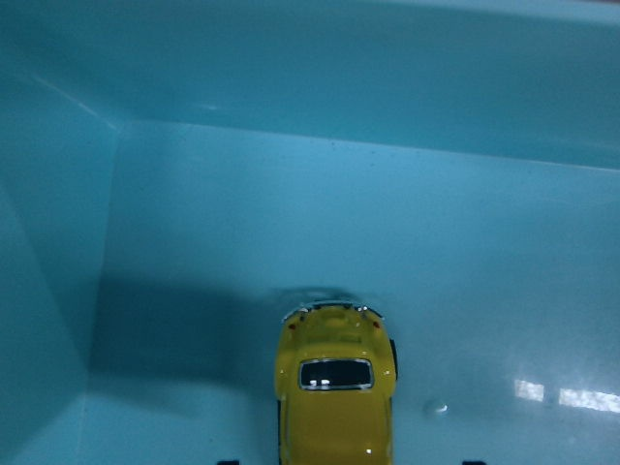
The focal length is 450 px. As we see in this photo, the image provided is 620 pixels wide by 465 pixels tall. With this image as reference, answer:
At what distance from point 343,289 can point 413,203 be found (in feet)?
0.152

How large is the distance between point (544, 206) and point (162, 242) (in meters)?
0.162

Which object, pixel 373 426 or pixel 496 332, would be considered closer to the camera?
pixel 373 426

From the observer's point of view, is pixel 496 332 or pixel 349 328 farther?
pixel 496 332

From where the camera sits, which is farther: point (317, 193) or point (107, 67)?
point (317, 193)

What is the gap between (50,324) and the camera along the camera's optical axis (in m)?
0.169

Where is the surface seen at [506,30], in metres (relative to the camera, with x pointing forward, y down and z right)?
(0.102, -0.046, 0.045)

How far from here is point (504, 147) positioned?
0.178 meters

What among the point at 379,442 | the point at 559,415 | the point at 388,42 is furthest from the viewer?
the point at 559,415

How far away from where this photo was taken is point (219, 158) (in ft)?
0.630

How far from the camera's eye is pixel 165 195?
0.631 feet

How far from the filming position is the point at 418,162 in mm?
188

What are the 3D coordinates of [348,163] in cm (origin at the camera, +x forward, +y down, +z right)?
(19.0, -2.9, 1.6)

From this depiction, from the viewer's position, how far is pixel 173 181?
0.631 feet

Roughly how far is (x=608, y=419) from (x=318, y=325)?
0.430 feet

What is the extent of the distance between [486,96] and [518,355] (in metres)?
0.109

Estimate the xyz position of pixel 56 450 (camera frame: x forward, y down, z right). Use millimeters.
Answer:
(182, 90, -104)

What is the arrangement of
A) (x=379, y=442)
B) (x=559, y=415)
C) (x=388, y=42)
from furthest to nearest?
(x=559, y=415) → (x=379, y=442) → (x=388, y=42)

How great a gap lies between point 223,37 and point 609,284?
17.7 centimetres

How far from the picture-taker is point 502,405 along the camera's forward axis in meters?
0.185

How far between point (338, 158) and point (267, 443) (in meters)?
0.124

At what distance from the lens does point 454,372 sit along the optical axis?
0.610 feet

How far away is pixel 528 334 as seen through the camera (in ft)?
0.606
